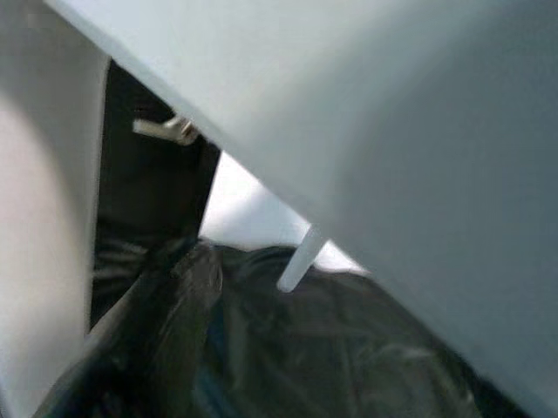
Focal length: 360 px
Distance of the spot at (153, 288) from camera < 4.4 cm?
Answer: no
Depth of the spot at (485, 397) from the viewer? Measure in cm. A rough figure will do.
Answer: Looks like 7 cm.
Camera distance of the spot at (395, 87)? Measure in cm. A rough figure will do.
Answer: The camera is 9 cm from the spot at (395, 87).
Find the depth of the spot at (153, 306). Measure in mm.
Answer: The camera is 67 mm from the spot at (153, 306).
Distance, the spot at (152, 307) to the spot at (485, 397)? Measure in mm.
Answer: About 69 mm.
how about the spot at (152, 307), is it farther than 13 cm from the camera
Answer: no
